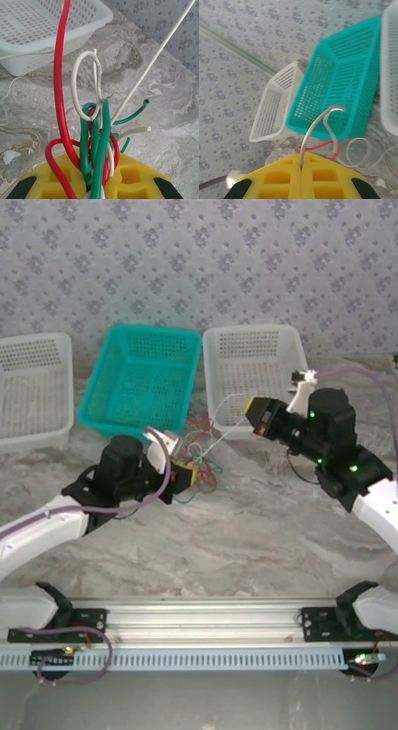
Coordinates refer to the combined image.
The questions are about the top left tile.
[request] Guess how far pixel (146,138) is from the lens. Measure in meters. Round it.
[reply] 0.33 m
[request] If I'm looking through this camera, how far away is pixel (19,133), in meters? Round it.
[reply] 0.24 m
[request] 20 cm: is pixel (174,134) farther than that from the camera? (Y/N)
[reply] Y
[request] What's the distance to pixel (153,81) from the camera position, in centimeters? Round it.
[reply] 45 cm
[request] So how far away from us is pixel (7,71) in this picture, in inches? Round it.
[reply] 11 in
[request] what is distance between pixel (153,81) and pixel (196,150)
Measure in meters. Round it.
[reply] 0.20 m
